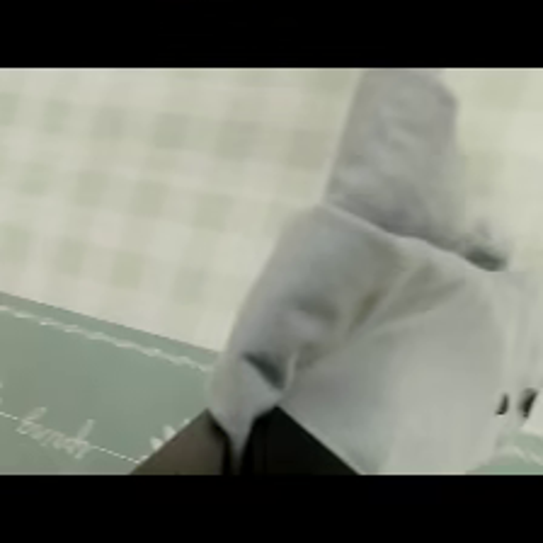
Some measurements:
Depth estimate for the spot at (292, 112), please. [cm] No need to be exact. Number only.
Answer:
55
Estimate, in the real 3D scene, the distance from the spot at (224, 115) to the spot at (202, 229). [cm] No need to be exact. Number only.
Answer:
12
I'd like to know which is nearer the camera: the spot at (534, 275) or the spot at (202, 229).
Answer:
spot at (534, 275)
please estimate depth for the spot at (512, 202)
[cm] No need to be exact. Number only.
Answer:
48
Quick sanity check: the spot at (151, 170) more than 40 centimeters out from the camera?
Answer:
yep
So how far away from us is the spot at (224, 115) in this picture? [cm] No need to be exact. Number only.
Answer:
58
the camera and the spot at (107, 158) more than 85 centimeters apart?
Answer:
nope
